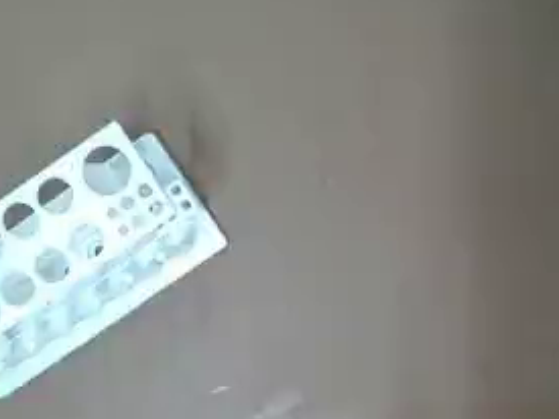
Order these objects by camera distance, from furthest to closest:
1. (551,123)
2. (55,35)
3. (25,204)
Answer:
(55,35)
(551,123)
(25,204)

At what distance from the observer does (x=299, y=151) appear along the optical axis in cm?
59.5

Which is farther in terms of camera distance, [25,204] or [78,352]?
[78,352]

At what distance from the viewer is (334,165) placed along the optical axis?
59.3 centimetres

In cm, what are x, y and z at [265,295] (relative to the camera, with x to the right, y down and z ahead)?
(-1.0, 6.6, 60.1)

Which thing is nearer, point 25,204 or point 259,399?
point 25,204

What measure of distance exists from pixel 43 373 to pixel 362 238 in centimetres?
26.9

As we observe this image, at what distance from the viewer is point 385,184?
58.9 cm

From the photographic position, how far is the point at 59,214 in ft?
1.688

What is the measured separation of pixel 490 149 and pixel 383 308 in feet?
0.466

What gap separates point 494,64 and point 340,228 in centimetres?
16.4

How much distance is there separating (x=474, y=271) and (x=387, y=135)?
120 millimetres

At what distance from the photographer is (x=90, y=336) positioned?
613mm

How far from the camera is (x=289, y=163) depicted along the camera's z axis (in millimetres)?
596

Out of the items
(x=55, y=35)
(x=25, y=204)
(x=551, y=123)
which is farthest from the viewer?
(x=55, y=35)

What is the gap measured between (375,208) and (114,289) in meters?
0.204

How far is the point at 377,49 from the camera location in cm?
58.7

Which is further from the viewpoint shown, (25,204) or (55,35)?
(55,35)

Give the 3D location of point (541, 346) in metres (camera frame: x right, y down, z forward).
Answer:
(0.200, 0.104, 0.579)

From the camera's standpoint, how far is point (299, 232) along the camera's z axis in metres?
0.597

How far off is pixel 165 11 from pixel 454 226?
0.262m

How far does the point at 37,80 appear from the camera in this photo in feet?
2.019

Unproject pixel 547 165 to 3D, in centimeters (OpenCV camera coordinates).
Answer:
(19.8, -3.2, 57.5)
